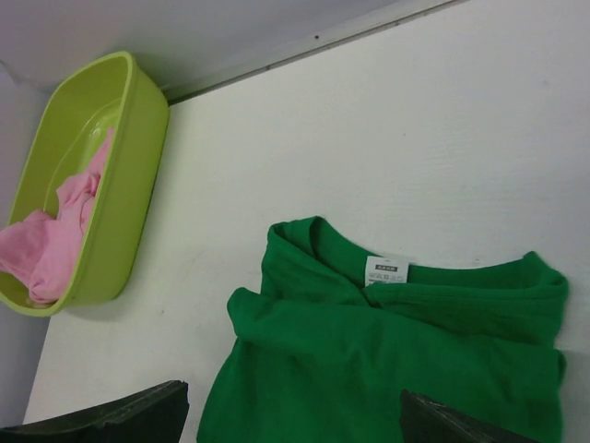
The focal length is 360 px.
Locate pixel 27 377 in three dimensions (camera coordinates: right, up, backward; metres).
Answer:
(-0.463, -0.274, -0.625)

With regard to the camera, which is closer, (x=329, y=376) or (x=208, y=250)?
(x=329, y=376)

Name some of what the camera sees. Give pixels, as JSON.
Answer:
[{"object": "tub", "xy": [120, 157]}, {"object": "collar", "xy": [387, 271]}]

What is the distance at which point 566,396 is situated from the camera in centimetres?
20.8

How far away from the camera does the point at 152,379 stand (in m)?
0.43

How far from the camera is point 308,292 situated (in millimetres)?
313

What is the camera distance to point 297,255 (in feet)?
1.03

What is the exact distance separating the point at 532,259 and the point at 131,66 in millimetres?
453

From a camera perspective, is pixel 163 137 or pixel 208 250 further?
pixel 163 137

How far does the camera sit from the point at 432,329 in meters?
0.25

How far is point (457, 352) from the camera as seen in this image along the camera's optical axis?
0.24 metres

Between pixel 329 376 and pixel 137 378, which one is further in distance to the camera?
pixel 137 378

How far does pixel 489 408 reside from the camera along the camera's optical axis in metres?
0.23

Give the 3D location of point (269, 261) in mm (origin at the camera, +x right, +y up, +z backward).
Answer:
(-21, -38, -333)

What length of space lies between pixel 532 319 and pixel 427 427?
0.519 feet

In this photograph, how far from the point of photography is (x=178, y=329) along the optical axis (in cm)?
40.1

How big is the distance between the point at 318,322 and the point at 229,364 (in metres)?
0.11

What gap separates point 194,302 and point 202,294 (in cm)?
1.4
